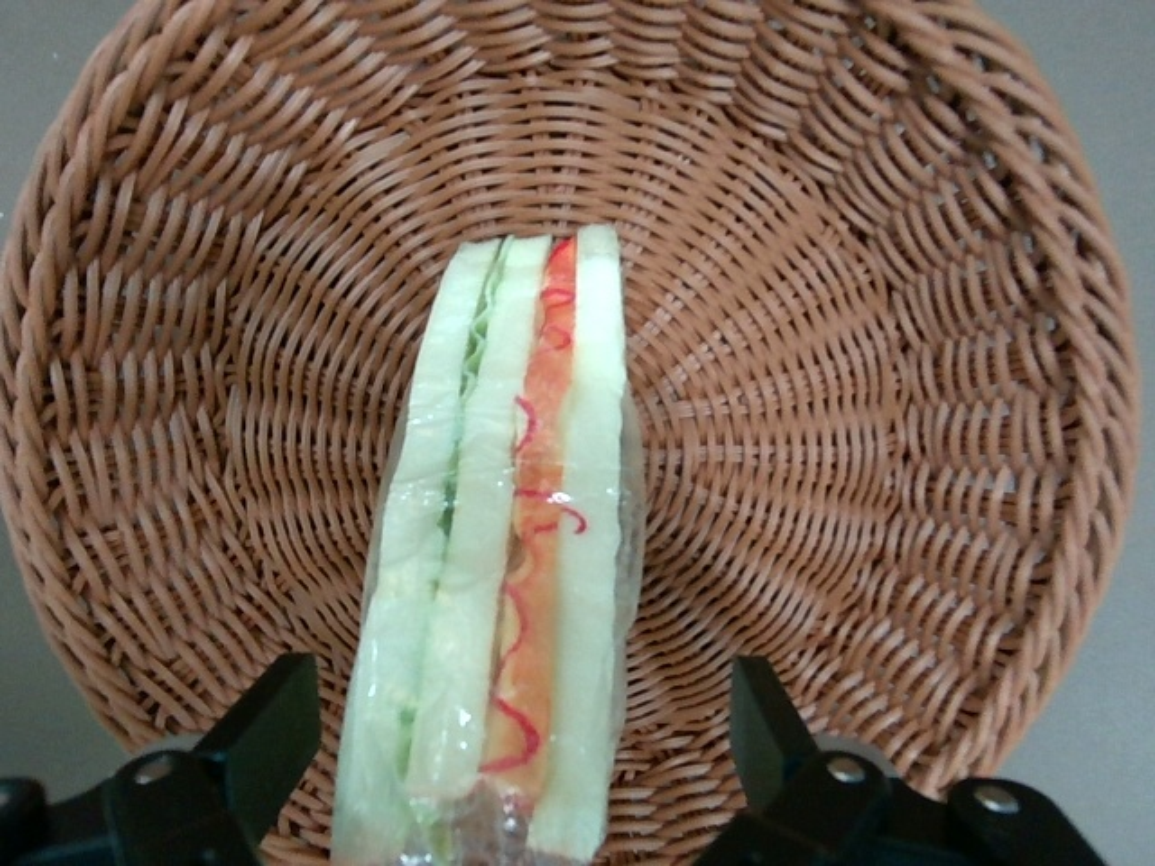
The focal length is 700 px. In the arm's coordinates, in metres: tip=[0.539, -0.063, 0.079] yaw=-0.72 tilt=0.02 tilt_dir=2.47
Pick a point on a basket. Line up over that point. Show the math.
Basket: pixel (868, 361)
Spot straight below the gripper: (530, 666)
Error right in the picture ≈ 0.098 m
Error up in the picture ≈ 0.067 m
Picture right, in the arm's axes = (cos(yaw), sin(yaw)) = (cos(-0.72), sin(-0.72)) = (0.752, -0.659)
Picture up, in the arm's axes = (-sin(yaw), cos(yaw)) = (0.659, 0.752)
Move = error right × picture right + error up × picture up = 0.098 × (0.752, -0.659) + 0.067 × (0.659, 0.752) = (0.118, -0.014) m
New position = tip + move = (0.539, -0.063) + (0.118, -0.014) = (0.657, -0.077) m
Length of the move = √(0.118² + (-0.014)²) = 0.119 m
Already lined up (within 0.02 m)? 0.119 ≥ 0.02, so no
